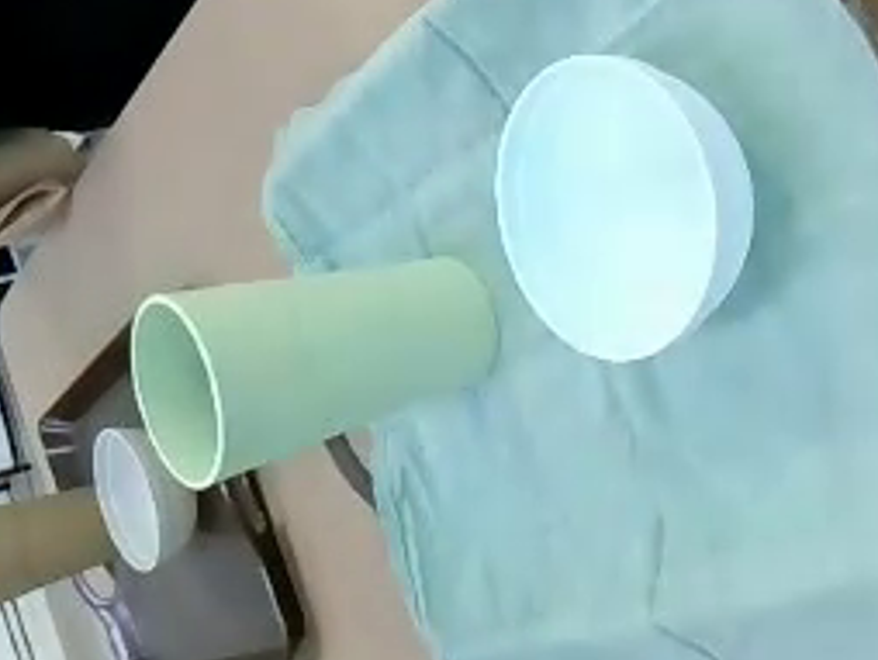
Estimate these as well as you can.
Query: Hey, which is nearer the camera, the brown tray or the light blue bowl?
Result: light blue bowl
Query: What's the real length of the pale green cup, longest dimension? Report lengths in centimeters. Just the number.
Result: 17.1
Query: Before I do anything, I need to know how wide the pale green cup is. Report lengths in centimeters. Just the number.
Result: 7.2
